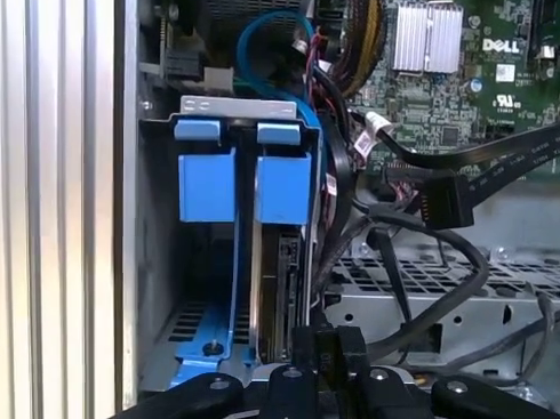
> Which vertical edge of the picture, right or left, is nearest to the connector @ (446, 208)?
right
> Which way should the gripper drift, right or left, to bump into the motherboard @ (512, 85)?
right
